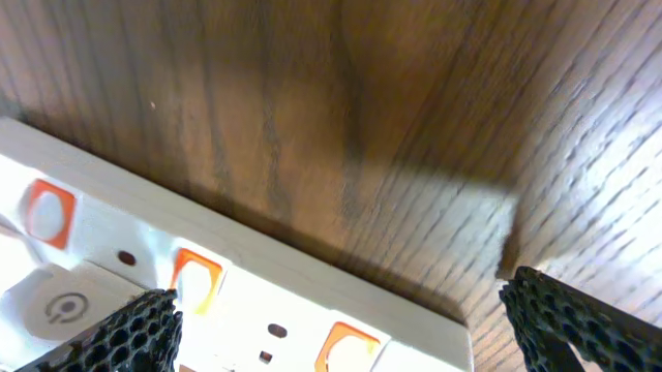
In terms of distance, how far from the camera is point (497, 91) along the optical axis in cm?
7.4

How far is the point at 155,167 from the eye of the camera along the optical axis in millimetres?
115

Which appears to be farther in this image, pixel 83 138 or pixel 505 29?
pixel 83 138

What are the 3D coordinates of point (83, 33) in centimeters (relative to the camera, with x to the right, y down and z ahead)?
(-7.0, -4.3, 9.5)

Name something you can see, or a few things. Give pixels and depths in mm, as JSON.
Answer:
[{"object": "red switches", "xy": [192, 279], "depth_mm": 105}]

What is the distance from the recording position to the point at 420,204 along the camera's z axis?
0.094 m

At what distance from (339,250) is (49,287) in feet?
0.275

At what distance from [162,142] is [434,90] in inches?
3.32

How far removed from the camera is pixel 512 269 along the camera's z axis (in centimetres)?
9.6

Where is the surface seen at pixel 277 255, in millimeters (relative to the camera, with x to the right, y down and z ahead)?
(-16, 23, 109)

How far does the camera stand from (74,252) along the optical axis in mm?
110

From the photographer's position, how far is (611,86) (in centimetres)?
6.7

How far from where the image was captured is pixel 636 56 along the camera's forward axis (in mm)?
64

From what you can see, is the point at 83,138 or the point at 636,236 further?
the point at 83,138

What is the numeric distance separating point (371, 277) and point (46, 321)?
3.61 inches

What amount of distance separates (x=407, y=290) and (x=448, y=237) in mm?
27

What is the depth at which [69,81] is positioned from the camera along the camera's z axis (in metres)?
0.106
